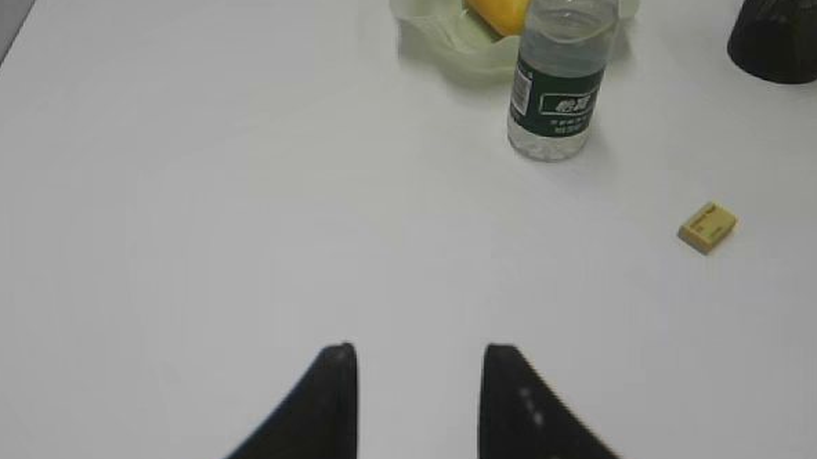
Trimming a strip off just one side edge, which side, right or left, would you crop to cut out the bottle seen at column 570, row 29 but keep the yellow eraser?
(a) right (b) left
(b)
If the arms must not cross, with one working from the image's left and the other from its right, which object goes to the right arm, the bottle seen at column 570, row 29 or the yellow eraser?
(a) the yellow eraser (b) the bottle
(a)
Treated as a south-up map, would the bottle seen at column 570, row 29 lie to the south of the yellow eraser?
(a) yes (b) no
(a)
